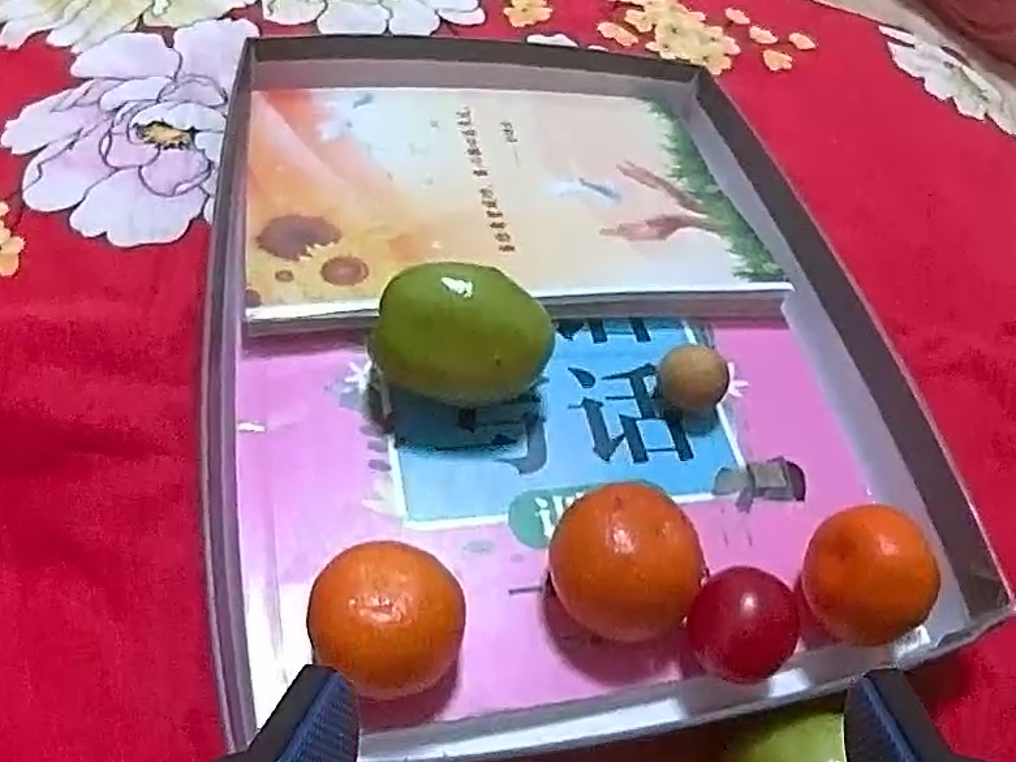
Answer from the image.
Query: Would turning the camera right swing it toward or away from the tray at x=886, y=358?
Result: toward
Query: If I exchange the positions of the big green fruit at x=461, y=335 and the small brown fruit at x=693, y=374, which way does the small brown fruit at x=693, y=374 travel in this photo, left or right?
Result: left
Query: With 12 o'clock as straight ahead, which is closer to the direction of the small brown fruit at x=693, y=374 for a viewer at the camera looking where it looks: 3 o'clock or 9 o'clock?
Result: 3 o'clock
Query: Which way should the camera pan to push the red tomato at x=743, y=621 out of the frame as quickly as possible: left or right?
Result: left
